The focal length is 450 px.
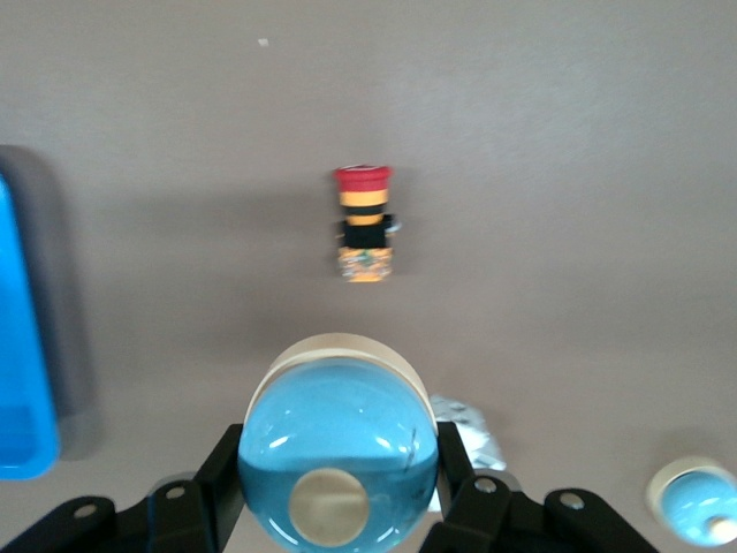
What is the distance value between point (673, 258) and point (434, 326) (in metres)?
0.181

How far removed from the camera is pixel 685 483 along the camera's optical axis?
1.149 feet

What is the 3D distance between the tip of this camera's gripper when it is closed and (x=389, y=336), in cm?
18.7

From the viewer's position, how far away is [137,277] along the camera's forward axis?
34.5 centimetres

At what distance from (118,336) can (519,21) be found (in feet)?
1.238

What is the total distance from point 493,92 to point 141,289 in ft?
0.981

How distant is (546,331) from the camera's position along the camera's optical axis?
1.122ft

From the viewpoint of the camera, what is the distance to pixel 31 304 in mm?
325

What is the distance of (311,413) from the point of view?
4.70 inches

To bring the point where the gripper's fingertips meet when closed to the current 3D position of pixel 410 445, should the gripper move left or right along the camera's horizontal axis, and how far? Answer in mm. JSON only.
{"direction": "right", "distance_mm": 22}

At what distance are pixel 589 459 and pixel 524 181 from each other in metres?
0.239

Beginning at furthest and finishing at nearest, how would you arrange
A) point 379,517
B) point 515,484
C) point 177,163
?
point 515,484 > point 177,163 > point 379,517

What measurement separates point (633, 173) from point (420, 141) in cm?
15.0

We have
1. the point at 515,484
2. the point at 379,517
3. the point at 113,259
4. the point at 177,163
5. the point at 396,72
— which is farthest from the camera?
the point at 515,484

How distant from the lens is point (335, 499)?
11.4 centimetres

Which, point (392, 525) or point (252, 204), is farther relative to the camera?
point (252, 204)

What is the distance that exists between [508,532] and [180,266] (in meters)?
0.306

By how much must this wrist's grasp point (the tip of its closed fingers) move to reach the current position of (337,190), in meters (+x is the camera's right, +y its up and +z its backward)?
(-0.013, 0.123, -0.157)

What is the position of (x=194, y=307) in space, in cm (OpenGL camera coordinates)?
(-13.9, -2.3, -34.9)

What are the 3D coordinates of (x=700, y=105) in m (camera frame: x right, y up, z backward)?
(0.221, 0.116, -0.295)

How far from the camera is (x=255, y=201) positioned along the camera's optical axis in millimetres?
325

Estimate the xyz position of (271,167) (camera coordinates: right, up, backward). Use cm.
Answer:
(-7.1, 7.9, -31.9)

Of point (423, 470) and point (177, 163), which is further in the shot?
point (177, 163)

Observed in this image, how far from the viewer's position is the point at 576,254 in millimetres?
325

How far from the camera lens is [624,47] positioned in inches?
11.35

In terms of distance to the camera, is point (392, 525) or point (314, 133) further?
point (314, 133)

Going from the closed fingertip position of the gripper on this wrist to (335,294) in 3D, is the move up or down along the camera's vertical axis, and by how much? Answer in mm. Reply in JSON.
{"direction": "up", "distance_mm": 48}
